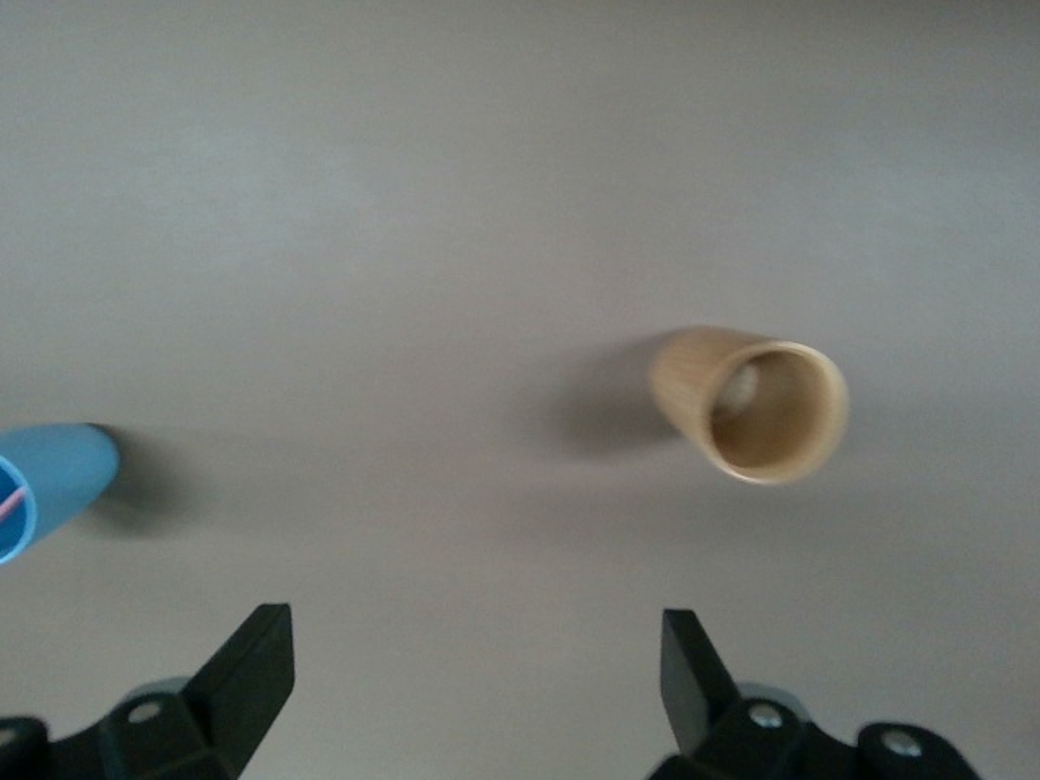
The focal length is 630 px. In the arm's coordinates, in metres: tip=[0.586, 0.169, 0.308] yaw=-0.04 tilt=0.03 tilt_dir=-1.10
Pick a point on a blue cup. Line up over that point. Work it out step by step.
Blue cup: pixel (59, 463)
Going straight down, the gripper lands at: (498, 411)
Offset right in the picture ≈ -0.283 m
Offset up in the picture ≈ -0.019 m
Picture right, in the arm's axes = (cos(yaw), sin(yaw)) = (cos(-0.04), sin(-0.04)) = (0.999, -0.040)
Picture up, in the arm's axes = (-sin(yaw), cos(yaw)) = (0.040, 0.999)
Move = offset right * picture right + offset up * picture up = -0.283 * (0.999, -0.040) + (-0.019) * (0.040, 0.999) = (-0.283, -0.008) m
New position = tip + move = (0.586, 0.169) + (-0.283, -0.008) = (0.303, 0.161) m
Distance to move = sqrt((-0.283)^2 + (-0.008)^2) = 0.283 m
Lined up already (within 0.02 m)? 0.283 >= 0.02, so no
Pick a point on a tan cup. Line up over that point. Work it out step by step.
Tan cup: pixel (759, 402)
Going straight down, the gripper lands at: (498, 411)
Offset right in the picture ≈ 0.184 m
Offset up in the picture ≈ 0.009 m
Picture right, in the arm's axes = (cos(yaw), sin(yaw)) = (cos(-0.04), sin(-0.04)) = (0.999, -0.040)
Picture up, in the arm's axes = (-sin(yaw), cos(yaw)) = (0.040, 0.999)
Move = offset right * picture right + offset up * picture up = 0.184 * (0.999, -0.040) + 0.009 * (0.040, 0.999) = (0.184, 0.002) m
New position = tip + move = (0.586, 0.169) + (0.184, 0.002) = (0.770, 0.171) m
Distance to move = sqrt(0.184^2 + 0.002^2) = 0.184 m
Lined up already (within 0.02 m)? 0.184 >= 0.02, so no
